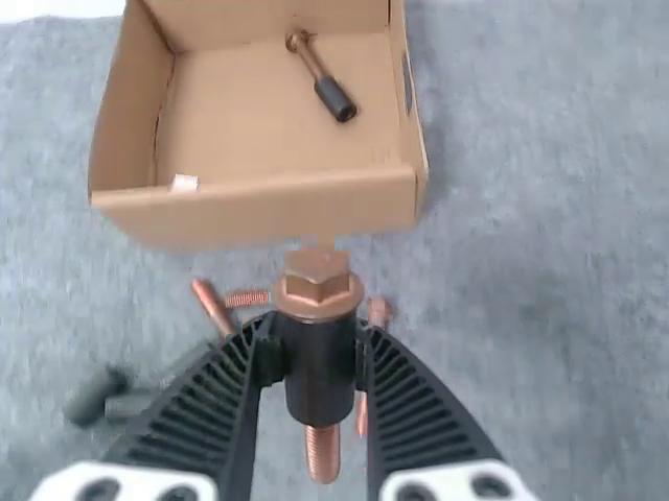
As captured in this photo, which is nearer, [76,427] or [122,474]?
[122,474]

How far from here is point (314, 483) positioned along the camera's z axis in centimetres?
25.7

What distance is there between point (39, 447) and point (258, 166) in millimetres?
223

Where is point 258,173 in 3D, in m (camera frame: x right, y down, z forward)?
(-0.062, -0.055, 0.339)

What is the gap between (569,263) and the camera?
0.951 feet

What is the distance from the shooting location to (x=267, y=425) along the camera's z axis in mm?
271

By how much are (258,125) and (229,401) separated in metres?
0.290

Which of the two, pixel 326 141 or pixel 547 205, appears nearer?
pixel 547 205

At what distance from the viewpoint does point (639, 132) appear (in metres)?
0.323

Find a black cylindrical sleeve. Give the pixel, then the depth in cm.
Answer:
[316,365], 12.0 cm

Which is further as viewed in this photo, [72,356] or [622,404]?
[72,356]

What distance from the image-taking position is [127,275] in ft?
1.047

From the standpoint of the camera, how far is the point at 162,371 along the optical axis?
290mm

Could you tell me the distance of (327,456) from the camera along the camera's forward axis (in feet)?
0.472

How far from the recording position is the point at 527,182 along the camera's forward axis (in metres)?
0.315

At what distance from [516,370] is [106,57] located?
40.6 cm

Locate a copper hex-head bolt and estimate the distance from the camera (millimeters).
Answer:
[319,293], 113 millimeters

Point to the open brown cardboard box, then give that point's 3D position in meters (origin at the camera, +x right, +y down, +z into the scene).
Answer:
(262, 209), at (-0.048, -0.024, 0.275)

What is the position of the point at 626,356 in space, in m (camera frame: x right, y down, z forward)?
(0.158, 0.059, 0.266)

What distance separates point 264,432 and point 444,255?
0.152 meters
